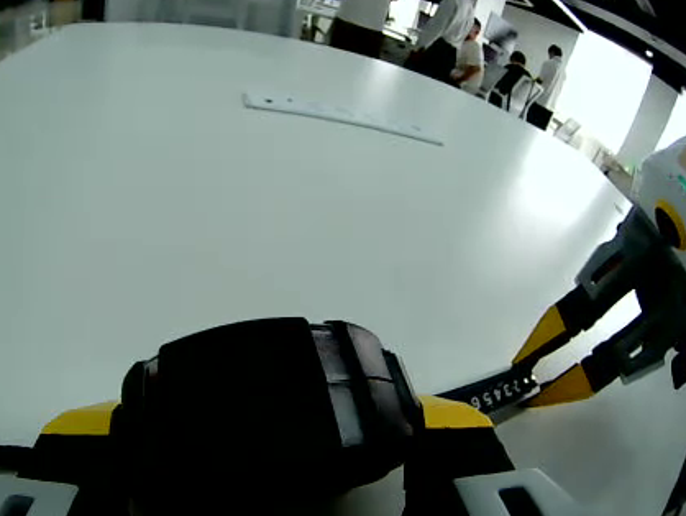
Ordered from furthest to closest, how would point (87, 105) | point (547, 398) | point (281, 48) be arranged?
point (281, 48) > point (87, 105) > point (547, 398)

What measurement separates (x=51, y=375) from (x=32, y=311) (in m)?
0.039

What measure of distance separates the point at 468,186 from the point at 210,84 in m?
0.333

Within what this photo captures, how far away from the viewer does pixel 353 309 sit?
0.641 ft

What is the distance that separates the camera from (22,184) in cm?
16.5

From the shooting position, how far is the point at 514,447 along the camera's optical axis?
0.160 meters

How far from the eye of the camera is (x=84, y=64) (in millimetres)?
338

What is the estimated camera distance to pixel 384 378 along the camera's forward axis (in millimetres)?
87

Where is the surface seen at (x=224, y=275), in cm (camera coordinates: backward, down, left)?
(-18.2, 1.0, 6.5)

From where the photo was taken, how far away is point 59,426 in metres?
0.062

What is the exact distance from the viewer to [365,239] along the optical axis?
0.243 metres

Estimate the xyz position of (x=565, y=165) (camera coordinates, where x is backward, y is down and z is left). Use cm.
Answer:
(-71.6, -21.3, -56.6)

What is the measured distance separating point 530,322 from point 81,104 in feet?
1.534

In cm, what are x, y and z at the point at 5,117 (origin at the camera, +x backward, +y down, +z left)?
(-20.6, -14.2, 34.0)

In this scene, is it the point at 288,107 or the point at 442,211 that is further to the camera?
the point at 288,107

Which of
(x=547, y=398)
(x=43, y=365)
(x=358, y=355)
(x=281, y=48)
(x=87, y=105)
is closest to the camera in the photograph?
(x=358, y=355)

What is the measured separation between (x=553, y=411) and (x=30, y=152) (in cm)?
44.1

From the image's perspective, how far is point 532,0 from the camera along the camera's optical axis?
14.116 ft

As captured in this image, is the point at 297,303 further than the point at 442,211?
No

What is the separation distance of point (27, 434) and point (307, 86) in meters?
0.498

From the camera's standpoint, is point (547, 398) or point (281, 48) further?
point (281, 48)

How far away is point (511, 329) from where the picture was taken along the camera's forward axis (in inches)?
8.97

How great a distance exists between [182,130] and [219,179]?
85 millimetres
